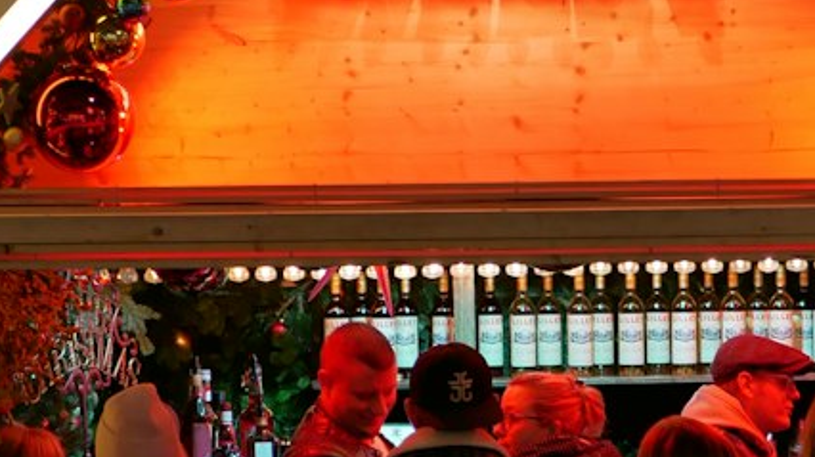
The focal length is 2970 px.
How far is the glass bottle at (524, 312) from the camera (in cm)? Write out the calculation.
Opposite edges: (523, 265), (523, 371)
Actual span ≈ 38.5 cm
Span in pixels = 371 − 265 = 106 px
Depth = focal length × actual span / span in pixels = 2970 × 38.5 / 106 = 1078.7 cm
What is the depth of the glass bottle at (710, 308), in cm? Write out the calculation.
Opposite edges: (713, 260), (708, 366)
Actual span ≈ 38.5 cm
Span in pixels = √((713 − 708)² + (366 − 260)²) = 106 px
Depth = focal length × actual span / span in pixels = 2970 × 38.5 / 106 = 1078.7 cm
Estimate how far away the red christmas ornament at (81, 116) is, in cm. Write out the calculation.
Opposite edges: (81, 73), (81, 171)
Actual span ≈ 29.6 cm
Span in pixels = 171 − 73 = 98 px
Depth = focal length × actual span / span in pixels = 2970 × 29.6 / 98 = 897.1 cm
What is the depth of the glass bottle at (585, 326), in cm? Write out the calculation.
Opposite edges: (583, 269), (586, 372)
Actual span ≈ 37.5 cm
Span in pixels = √((586 − 583)² + (372 − 269)²) = 103 px
Depth = focal length × actual span / span in pixels = 2970 × 37.5 / 103 = 1081.3 cm
